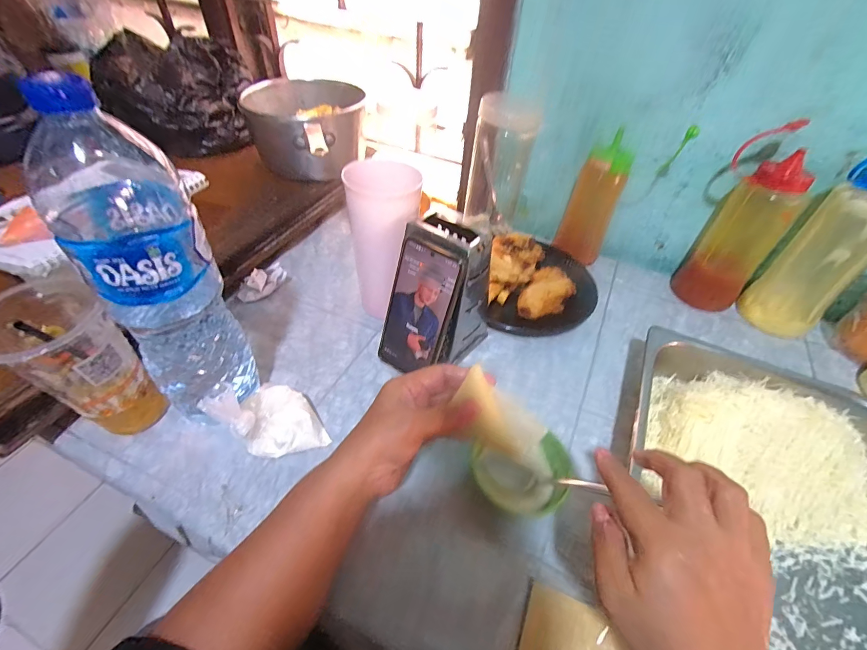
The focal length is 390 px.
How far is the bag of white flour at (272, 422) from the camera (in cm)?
38.7
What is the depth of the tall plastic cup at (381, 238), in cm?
49.0
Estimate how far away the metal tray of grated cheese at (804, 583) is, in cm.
36.5
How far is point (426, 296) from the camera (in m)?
0.43
